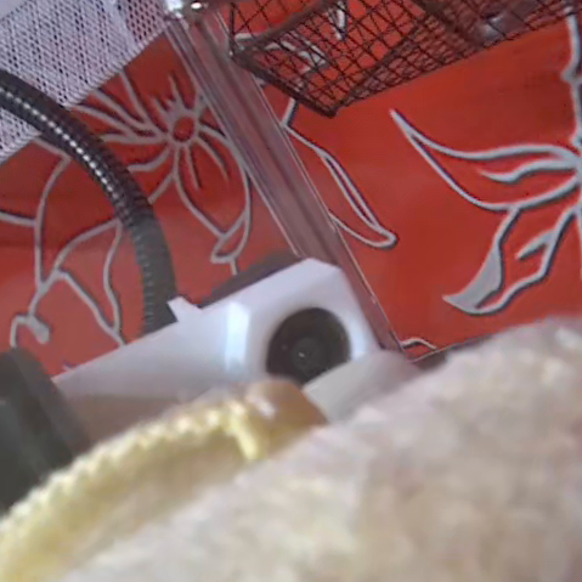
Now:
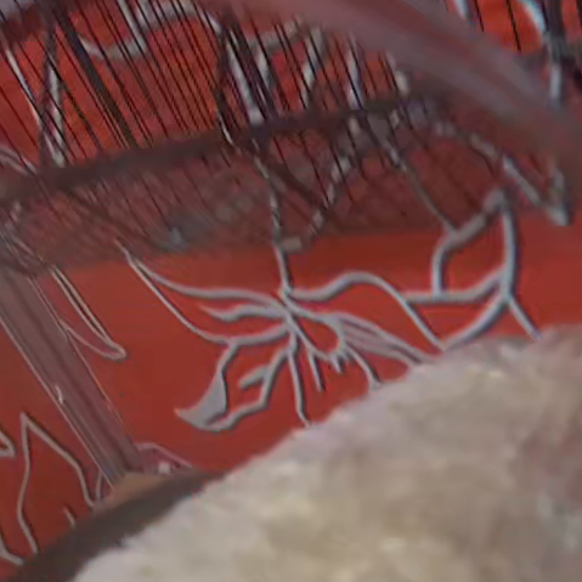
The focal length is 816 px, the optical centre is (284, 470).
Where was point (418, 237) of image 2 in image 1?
out of view
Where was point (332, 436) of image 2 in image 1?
moved
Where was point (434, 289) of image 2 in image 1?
out of view
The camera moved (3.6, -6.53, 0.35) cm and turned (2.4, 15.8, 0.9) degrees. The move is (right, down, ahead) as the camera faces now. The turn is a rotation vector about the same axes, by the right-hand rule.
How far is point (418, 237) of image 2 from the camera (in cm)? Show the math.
In image 1: out of view, so can't triangulate
Depth by eye ≈ 47.7 cm
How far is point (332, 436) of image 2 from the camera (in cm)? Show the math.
In image 1: it moved, so can't triangulate
Depth by eye ≈ 9.6 cm
